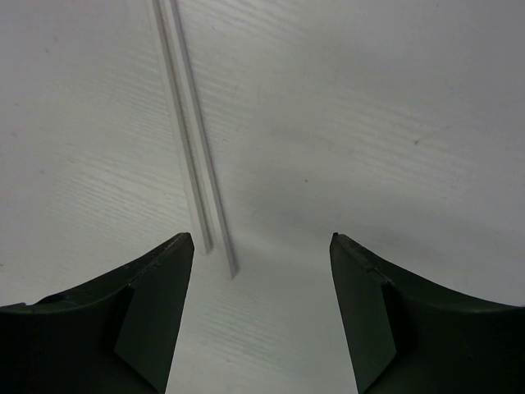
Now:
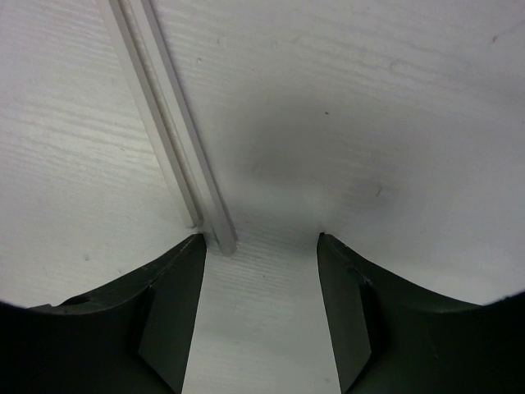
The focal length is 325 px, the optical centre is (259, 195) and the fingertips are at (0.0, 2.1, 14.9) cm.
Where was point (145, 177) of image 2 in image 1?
[176, 214]
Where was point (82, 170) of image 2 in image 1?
[133, 205]
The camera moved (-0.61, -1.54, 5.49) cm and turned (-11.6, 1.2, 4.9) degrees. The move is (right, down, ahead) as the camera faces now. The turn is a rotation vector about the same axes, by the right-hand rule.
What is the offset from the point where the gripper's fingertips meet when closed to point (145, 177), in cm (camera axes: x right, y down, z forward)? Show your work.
Same point in image 1: (176, 214)
Lens distortion: small
Corrected for the turn = (176, 214) rotated by (11.6, -1.2, -4.9) degrees = (167, 155)
Disparity in x = 167 - 145 = 22 px
Pixels from centre = 167 - 259 = -92 px
Depth = (focal length · move right - pixels from centre · move ahead) / disparity = (325 · (-0.61) - (-92) · 5.49) / 22 = (-198.25 - (-505.08)) / 22 = 306.83 / 22 = 13.9 cm
Right of the camera = (x - centre x) · depth / focal length = (145 - 259) · 13.9 / 325 = -4.9 cm
Down from the camera = (y - centre y) · depth / focal length = (177 - 195) · 13.9 / 325 = -0.8 cm
From the fingertips = (right, down, depth) - fingertips = (-4.9, -0.8, 13.9) - (0.0, 2.1, 14.9) = (-4.9, -2.9, -1.0) cm
Would the fingertips close on that exact spot? no
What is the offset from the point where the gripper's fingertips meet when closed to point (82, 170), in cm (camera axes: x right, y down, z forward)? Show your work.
Same point in image 1: (133, 205)
Lens distortion: small
Corrected for the turn = (133, 205) rotated by (11.6, -1.2, -4.9) degrees = (122, 150)
Disparity in x = 122 - 82 = 40 px
Pixels from centre = 122 - 259 = -137 px
Depth = (focal length · move right - pixels from centre · move ahead) / disparity = (325 · (-0.61) - (-137) · 5.49) / 40 = (-198.25 - (-752.13)) / 40 = 553.88 / 40 = 13.8 cm
Right of the camera = (x - centre x) · depth / focal length = (82 - 259) · 13.8 / 325 = -7.5 cm
Down from the camera = (y - centre y) · depth / focal length = (170 - 195) · 13.8 / 325 = -1.1 cm
From the fingertips = (right, down, depth) - fingertips = (-7.5, -1.1, 13.8) - (0.0, 2.1, 14.9) = (-7.5, -3.2, -1.1) cm
Would the fingertips close on that exact spot? no
